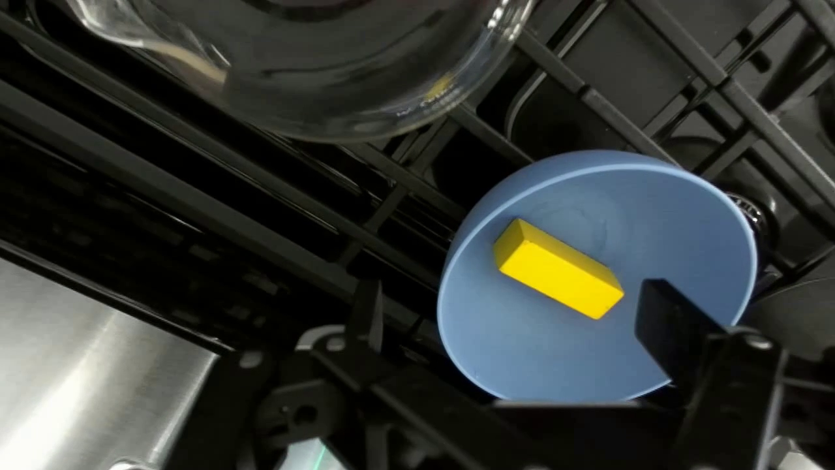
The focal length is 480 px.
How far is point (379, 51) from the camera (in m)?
0.253
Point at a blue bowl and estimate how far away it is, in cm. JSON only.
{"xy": [678, 215], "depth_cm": 26.3}
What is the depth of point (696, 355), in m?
0.129
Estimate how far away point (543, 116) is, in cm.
28.4
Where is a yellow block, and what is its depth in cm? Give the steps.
Position in the image: (558, 269)
Opposite edges: (497, 238), (616, 303)
Span in the image = sqrt((616 - 497)^2 + (303 - 238)^2) = 136 px
Actual span ≈ 8.7 cm
Depth = focal length * actual span / span in the image = 480 * 8.7 / 136 = 30.7 cm
